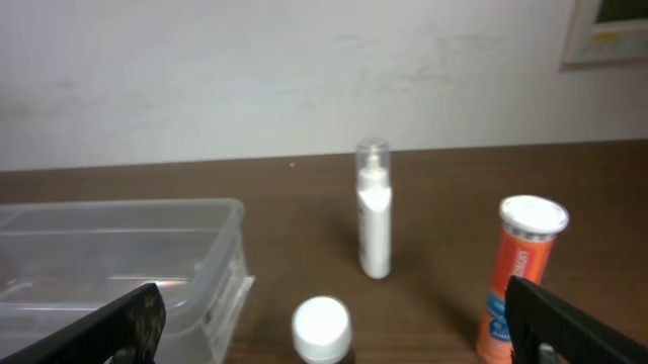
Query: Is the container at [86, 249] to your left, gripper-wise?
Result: Yes.
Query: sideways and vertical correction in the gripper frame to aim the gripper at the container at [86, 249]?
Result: The gripper should go 0.265 m to the left and 0.151 m down.
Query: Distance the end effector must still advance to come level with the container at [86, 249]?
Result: Estimated 0.227 m.
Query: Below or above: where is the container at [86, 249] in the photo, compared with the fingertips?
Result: The container at [86, 249] appears above the fingertips in the photo.
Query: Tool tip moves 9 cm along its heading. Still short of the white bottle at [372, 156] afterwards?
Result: Yes.
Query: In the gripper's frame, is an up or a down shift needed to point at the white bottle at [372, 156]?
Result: Move down.
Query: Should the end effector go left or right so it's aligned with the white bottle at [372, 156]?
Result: Going by the photo, right.
